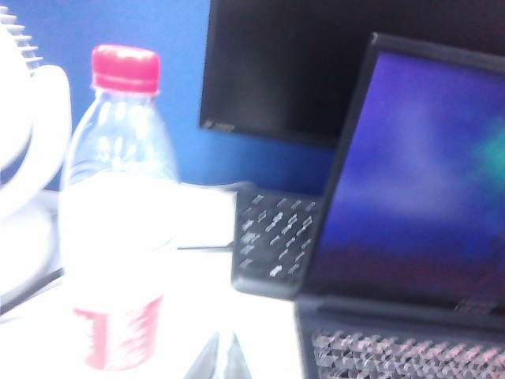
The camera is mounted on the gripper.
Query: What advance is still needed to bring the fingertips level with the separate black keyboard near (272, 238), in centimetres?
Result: roughly 26.0 centimetres
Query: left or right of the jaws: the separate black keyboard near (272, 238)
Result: right
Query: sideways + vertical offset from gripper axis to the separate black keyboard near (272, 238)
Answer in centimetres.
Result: right by 2.2 centimetres / down by 16.1 centimetres
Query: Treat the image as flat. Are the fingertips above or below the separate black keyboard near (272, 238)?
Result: below
